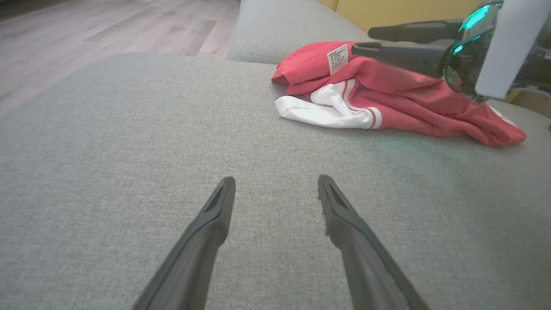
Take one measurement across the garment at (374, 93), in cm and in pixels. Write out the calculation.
True span ≈ 30.2 cm
Opposite edges: (287, 57), (498, 145)
Span in pixels = √((498 - 287)² + (145 - 57)²) = 229 px
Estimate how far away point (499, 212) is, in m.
0.197
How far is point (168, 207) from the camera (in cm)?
15.8
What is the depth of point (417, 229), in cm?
17.4
